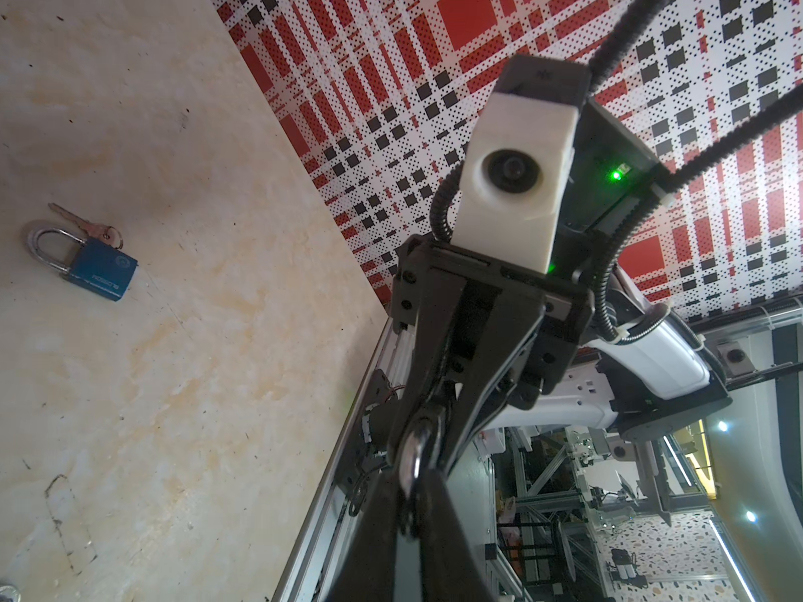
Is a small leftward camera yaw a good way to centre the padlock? yes
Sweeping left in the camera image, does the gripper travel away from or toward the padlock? toward
